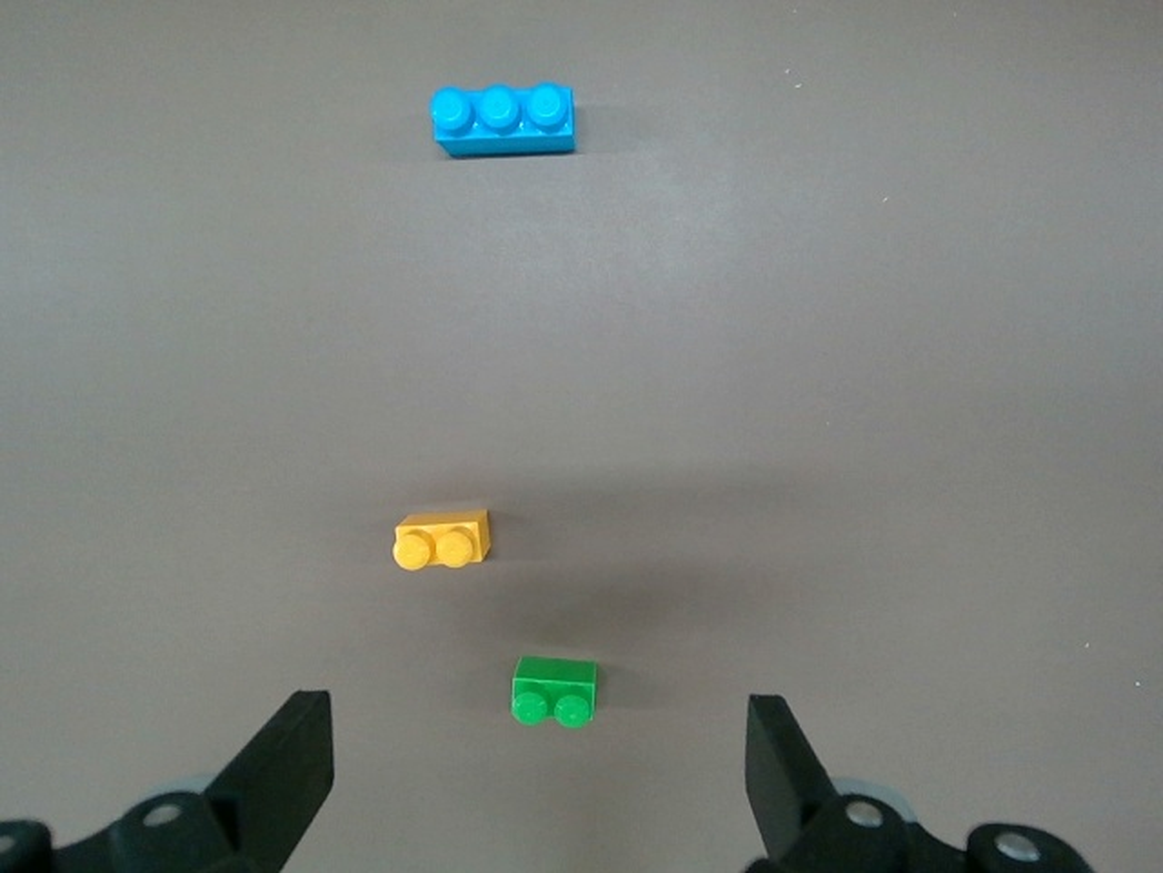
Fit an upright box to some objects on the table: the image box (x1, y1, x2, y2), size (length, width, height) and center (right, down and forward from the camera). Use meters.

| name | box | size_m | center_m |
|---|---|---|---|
| blue toy brick | [431, 82, 576, 156] | [0.094, 0.041, 0.042] | [-0.053, -0.218, 0.489] |
| yellow toy brick | [393, 509, 491, 571] | [0.065, 0.033, 0.051] | [-0.103, 0.076, 0.534] |
| green toy brick | [511, 657, 598, 728] | [0.063, 0.033, 0.053] | [-0.020, 0.198, 0.549] |

